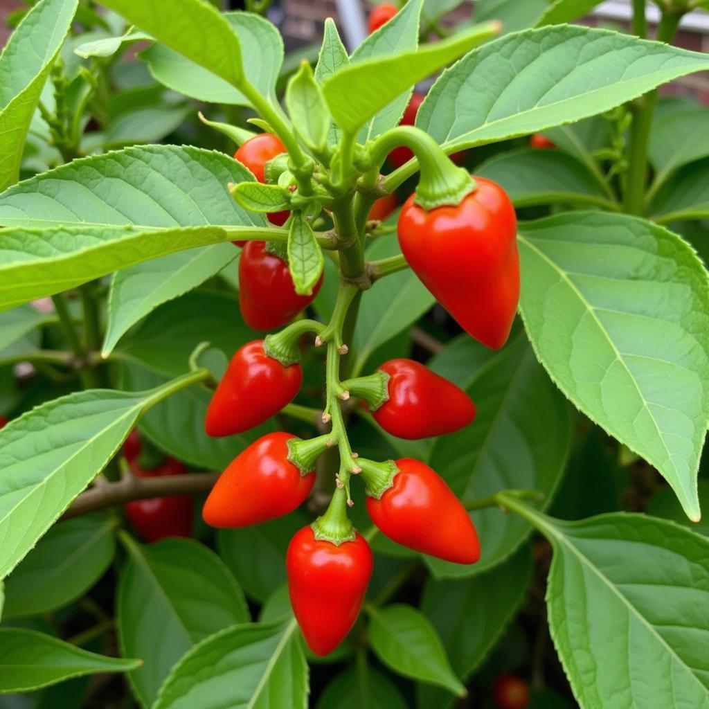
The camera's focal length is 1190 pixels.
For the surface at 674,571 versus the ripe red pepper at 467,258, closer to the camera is the ripe red pepper at 467,258.
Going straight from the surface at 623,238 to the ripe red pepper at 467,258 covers nine centimetres.
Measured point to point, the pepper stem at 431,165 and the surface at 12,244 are ten centimetres apart.
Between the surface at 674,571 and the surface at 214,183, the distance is eighteen centimetres.
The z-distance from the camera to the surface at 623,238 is thirty-six centimetres.
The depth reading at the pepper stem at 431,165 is twenty-nine centimetres.
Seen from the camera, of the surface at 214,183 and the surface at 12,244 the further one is the surface at 214,183.
